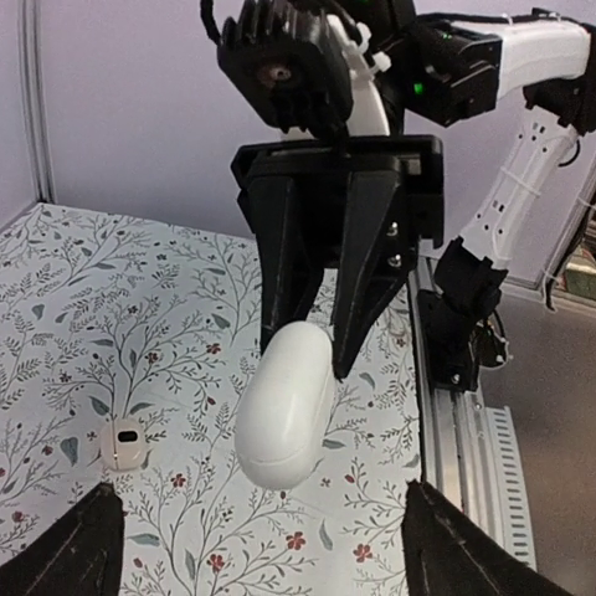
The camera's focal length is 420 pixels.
Prompt: How far forward of the tool tip is the white charging case at (286, 402), along the tool axis?
Response: 3.4 cm

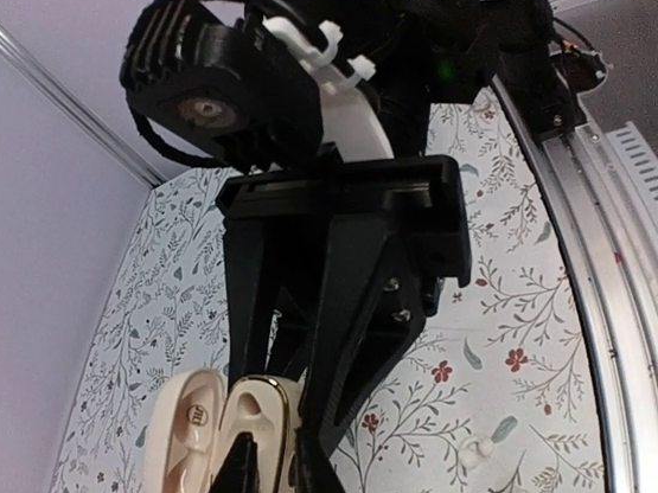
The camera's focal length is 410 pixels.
Prompt: How far forward of the tool tip is the earbud at (477, 448), along the tool axis?
Response: 9.6 cm

